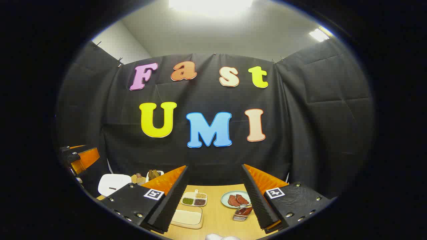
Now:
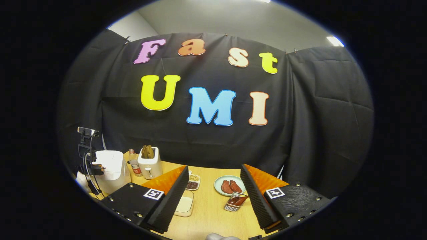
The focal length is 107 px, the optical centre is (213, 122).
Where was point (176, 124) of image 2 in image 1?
[178, 148]
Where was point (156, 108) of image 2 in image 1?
[157, 135]
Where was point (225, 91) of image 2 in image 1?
[221, 113]
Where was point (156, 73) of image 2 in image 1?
[153, 100]
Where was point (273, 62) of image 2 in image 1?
[263, 76]
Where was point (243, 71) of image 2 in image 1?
[235, 91]
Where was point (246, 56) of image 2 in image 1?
[236, 74]
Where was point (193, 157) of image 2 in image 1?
[198, 177]
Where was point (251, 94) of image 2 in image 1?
[246, 112]
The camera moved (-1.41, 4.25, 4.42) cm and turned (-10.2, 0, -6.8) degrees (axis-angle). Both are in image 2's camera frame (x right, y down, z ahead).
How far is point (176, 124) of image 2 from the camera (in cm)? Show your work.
Match in image 1: (178, 148)
Lens distortion: too large to triangulate
Depth by eye ≈ 78.7 cm
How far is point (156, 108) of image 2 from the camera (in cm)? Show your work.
Match in image 1: (157, 135)
Lens distortion: too large to triangulate
Depth by eye ≈ 73.5 cm
